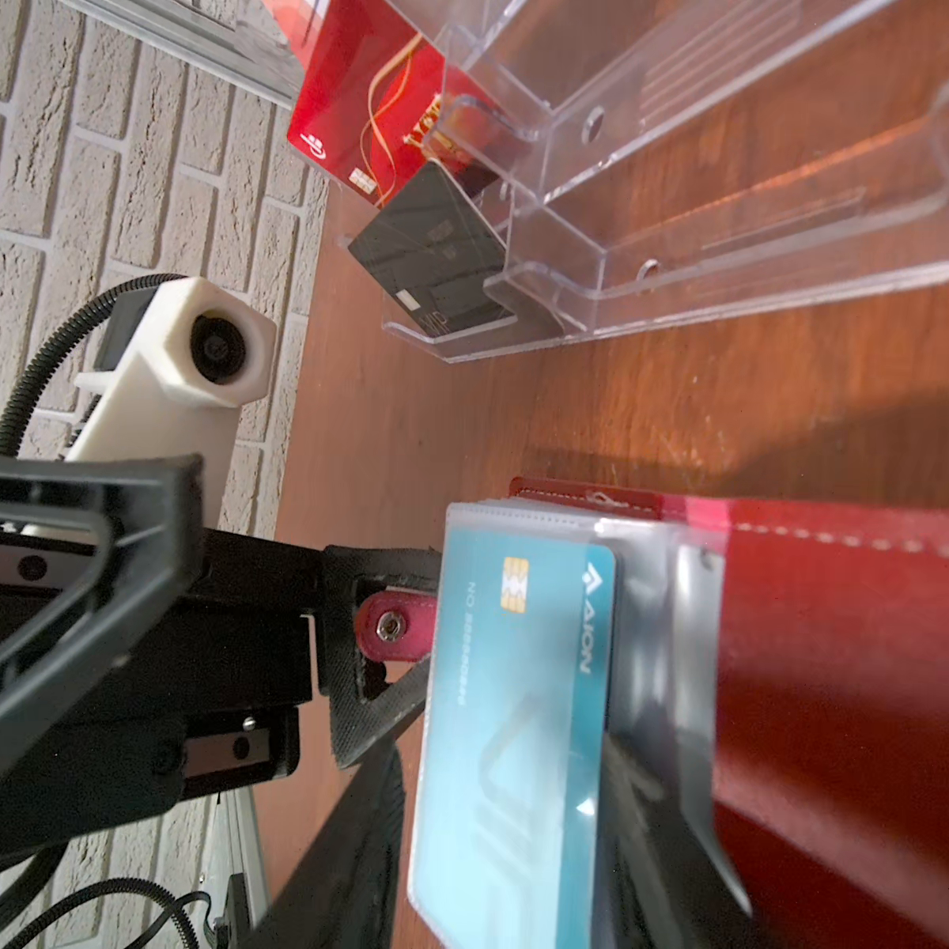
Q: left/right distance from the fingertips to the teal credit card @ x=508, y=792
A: My estimate is 0.1 in right.
